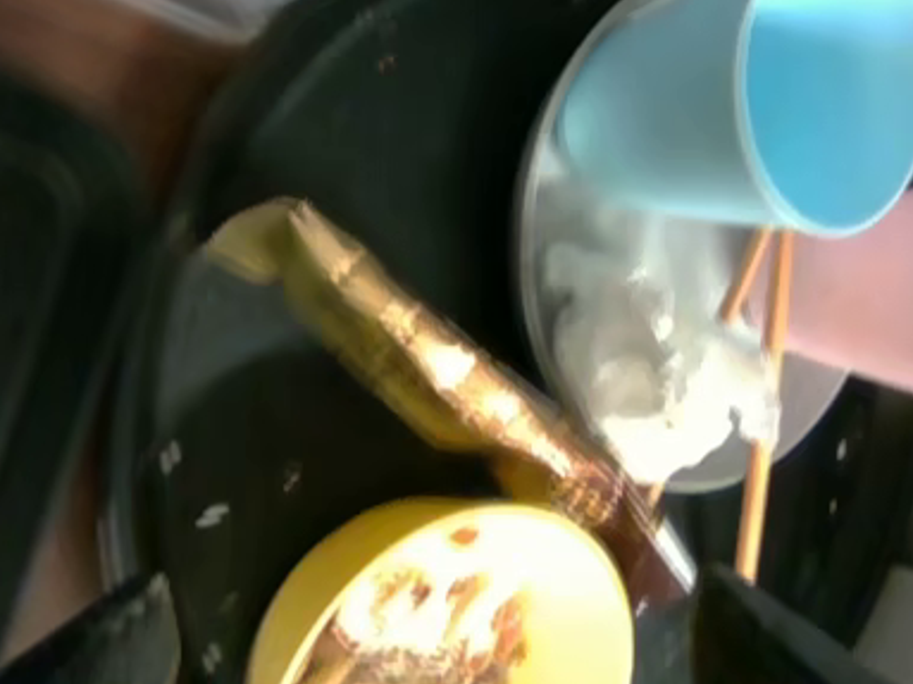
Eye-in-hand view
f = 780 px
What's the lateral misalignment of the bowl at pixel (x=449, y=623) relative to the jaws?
0.004 metres right
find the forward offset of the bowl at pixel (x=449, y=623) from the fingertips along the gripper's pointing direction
around 0.108 metres
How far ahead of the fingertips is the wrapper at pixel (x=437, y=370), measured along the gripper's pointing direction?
around 0.105 metres
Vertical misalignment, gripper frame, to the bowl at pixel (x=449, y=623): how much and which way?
0.116 metres down
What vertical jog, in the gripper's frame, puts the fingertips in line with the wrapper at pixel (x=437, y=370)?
0.024 metres down
